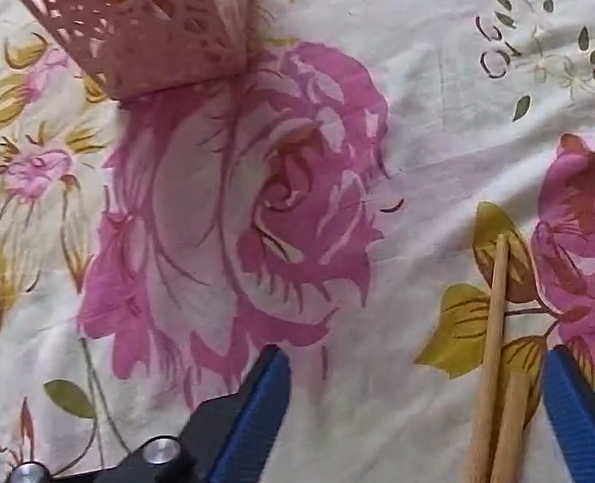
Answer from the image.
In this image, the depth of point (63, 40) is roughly 164mm.
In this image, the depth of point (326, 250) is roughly 174mm.
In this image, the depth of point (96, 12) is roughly 152mm.
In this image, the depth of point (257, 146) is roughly 191mm.
